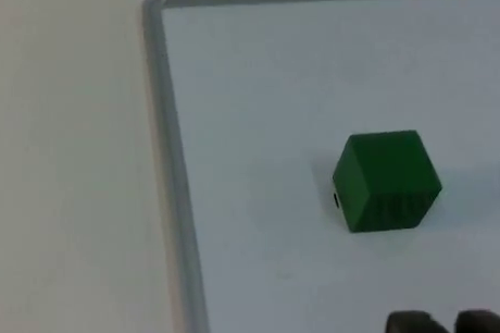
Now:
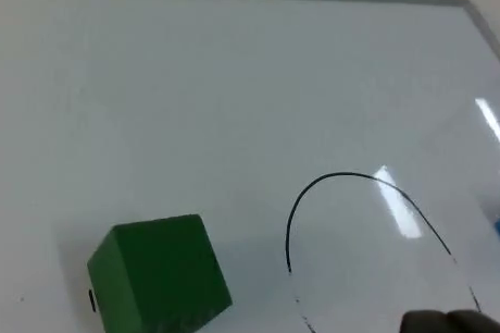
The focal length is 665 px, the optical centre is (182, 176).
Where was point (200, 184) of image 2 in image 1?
[422, 131]
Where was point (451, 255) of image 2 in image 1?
out of view
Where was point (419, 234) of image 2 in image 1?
out of view
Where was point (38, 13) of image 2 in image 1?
[294, 23]
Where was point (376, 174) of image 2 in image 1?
out of view
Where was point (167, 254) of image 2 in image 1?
[389, 152]
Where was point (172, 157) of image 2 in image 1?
[398, 113]
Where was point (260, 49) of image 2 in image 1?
[478, 37]
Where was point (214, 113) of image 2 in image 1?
[435, 83]
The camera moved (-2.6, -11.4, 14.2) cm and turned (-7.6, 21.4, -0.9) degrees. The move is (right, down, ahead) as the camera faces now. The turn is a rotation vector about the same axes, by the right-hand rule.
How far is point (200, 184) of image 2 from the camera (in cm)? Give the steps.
Match in image 1: (422, 131)
Lens distortion: small
Without the rotation = (422, 131) rotated by (7.6, -21.4, 0.9) degrees = (167, 47)
Shift in y = 47 - 184 = -137 px
Pixels from centre = 47 - 176 = -129 px
Depth = (focal length · move down - pixels from centre · move ahead) / shift = (665 · (-11.4) - (-129) · 14.2) / (-137) = (-7581 - (-1831.8)) / (-137) = -5749.2 / (-137) = 42.0 cm
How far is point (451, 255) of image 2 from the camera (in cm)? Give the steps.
Match in image 1: out of view, so can't triangulate
Depth by eye ≈ 47.0 cm
